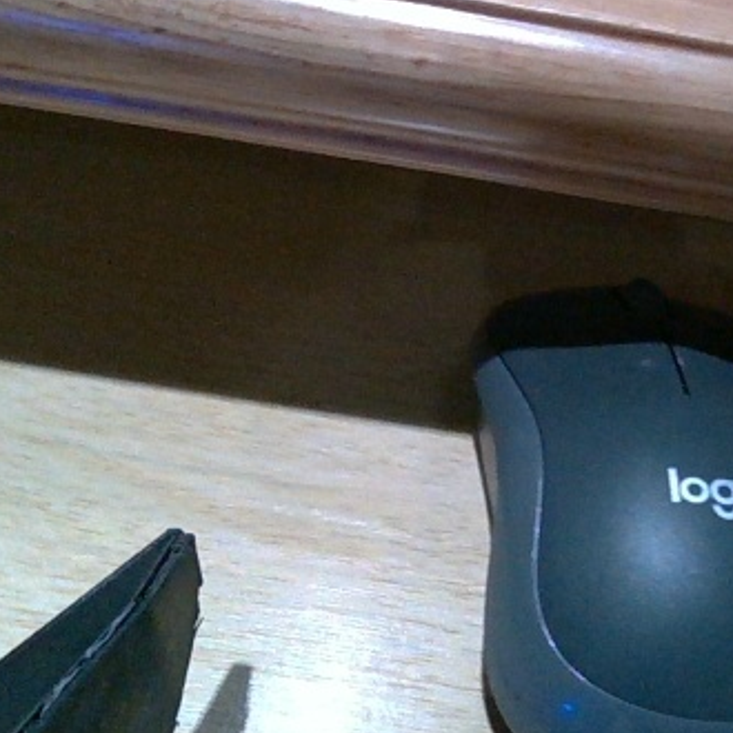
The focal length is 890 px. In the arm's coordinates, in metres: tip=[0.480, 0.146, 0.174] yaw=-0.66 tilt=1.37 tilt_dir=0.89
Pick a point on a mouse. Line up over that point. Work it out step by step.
Mouse: pixel (667, 567)
Where the gripper would land: (517, 671)
Error right in the picture ≈ 0.018 m
Error up in the picture ≈ 0.011 m
Picture right, in the arm's axes = (cos(yaw), sin(yaw)) = (cos(-0.66), sin(-0.66)) = (0.790, -0.613)
Picture up, in the arm's axes = (-sin(yaw), cos(yaw)) = (0.613, 0.790)
Move = error right × picture right + error up × picture up = 0.018 × (0.790, -0.613) + 0.011 × (0.613, 0.790) = (0.021, -0.002) m
Target = tip + move = (0.480, 0.146) + (0.021, -0.002) = (0.501, 0.144) m
Length of the move = √(0.021² + (-0.002)²) = 0.021 m
Lined up before the move (within 0.02 m)? 0.021 ≥ 0.02, so no
